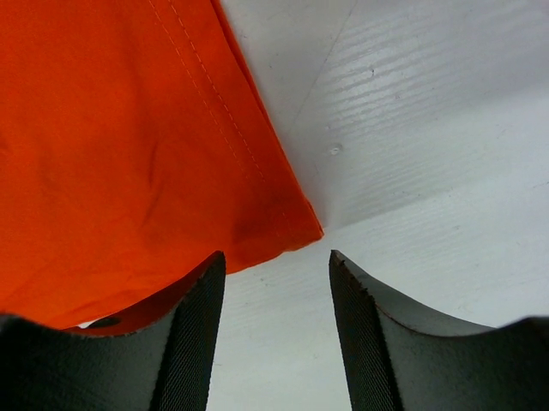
Q1. Estimate the depth separation of point 389,147 relative to point 309,14. Report lengths in millimetres.
A1. About 28mm.

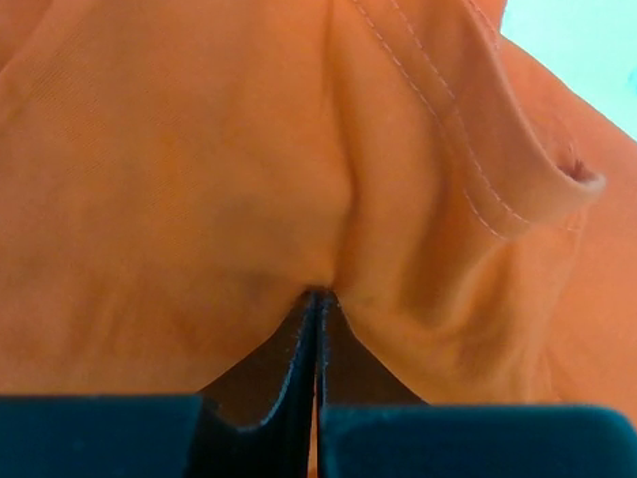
Q2. Estimate the depth separation of point 87,225 relative to point 236,383. Report lengths in millimetres.
A2. About 47mm.

